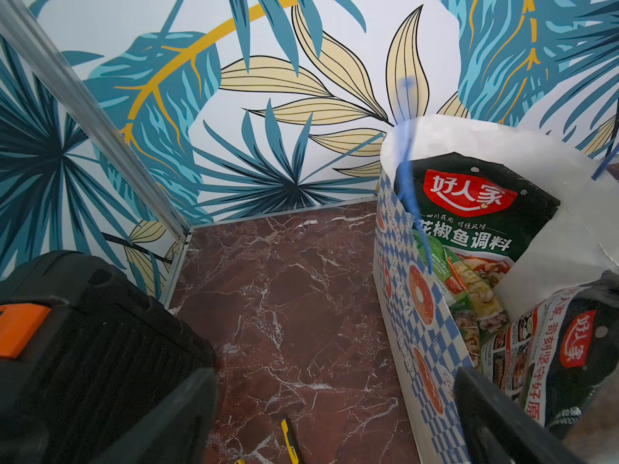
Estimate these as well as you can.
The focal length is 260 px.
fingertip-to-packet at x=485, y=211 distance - 31.3 cm
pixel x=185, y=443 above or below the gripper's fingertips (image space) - below
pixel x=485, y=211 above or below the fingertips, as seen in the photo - above
